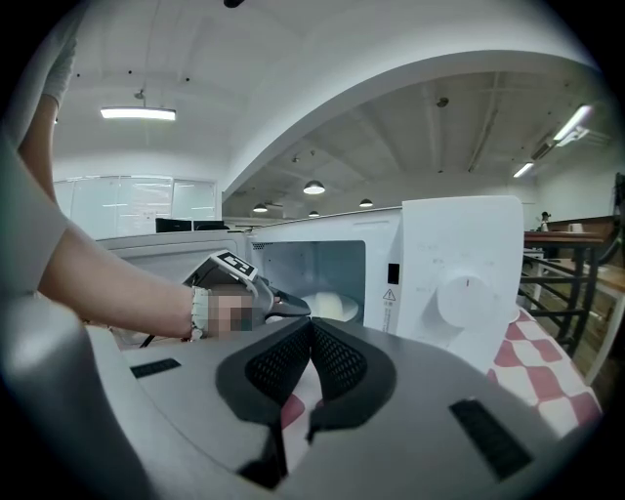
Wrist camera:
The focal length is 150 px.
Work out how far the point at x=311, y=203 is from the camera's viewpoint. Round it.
approximately 673 cm
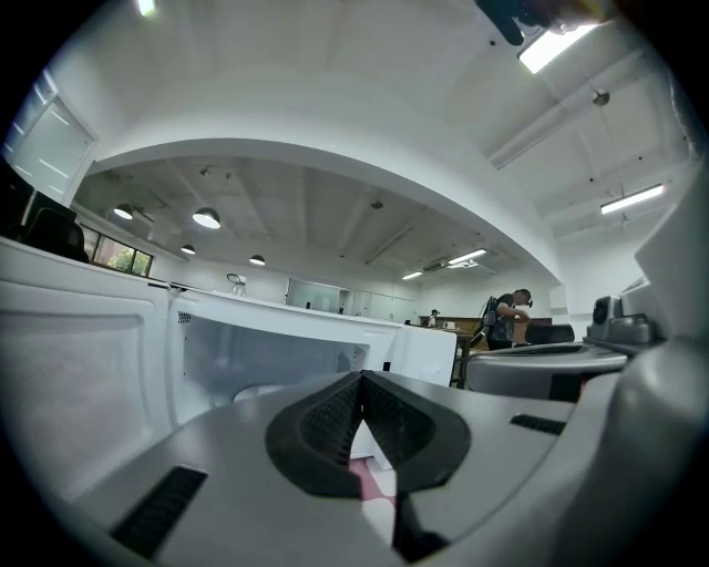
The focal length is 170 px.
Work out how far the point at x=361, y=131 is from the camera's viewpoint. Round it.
approximately 118 cm
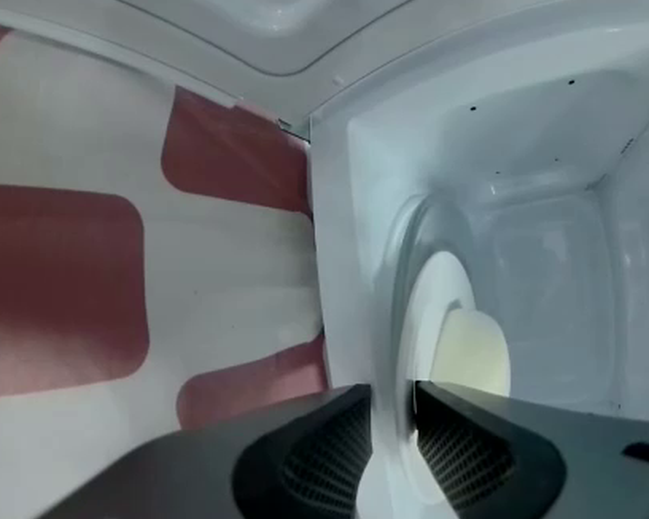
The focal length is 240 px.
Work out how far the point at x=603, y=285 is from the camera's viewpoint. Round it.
approximately 16 cm
